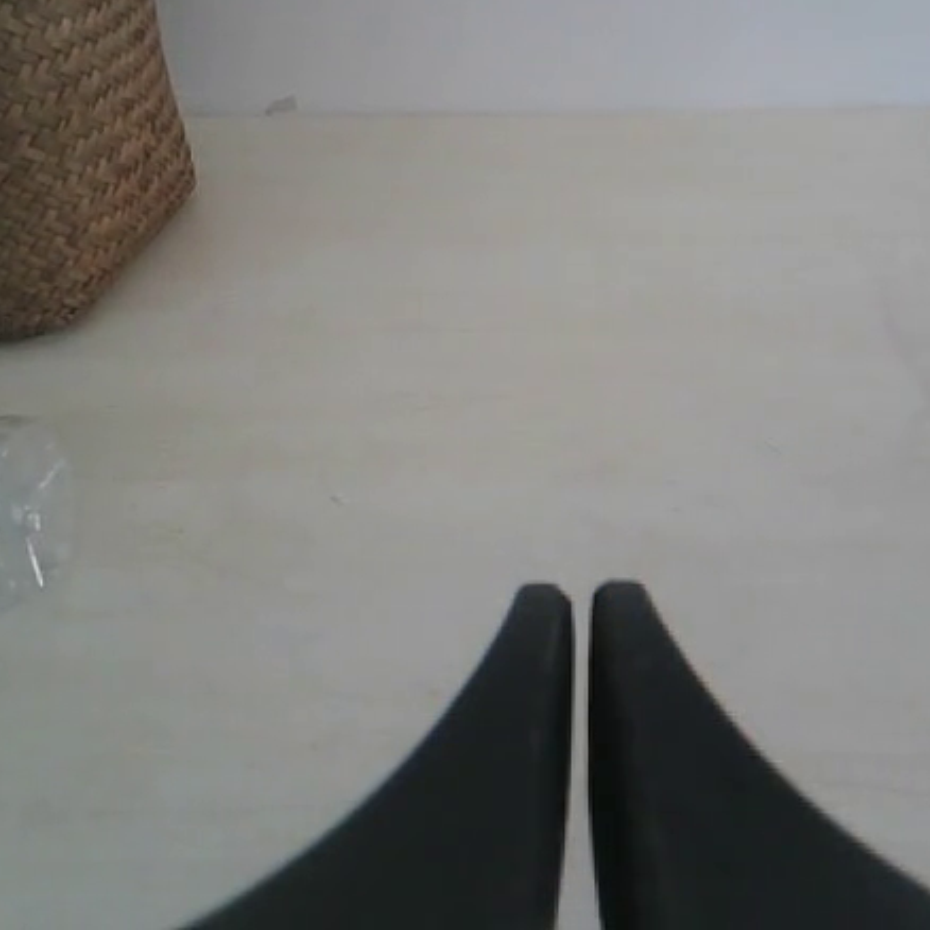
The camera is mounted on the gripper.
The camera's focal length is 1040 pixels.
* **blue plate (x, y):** can't see any blue plate
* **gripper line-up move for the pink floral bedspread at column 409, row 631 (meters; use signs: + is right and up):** can't see any pink floral bedspread
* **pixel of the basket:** column 32, row 126
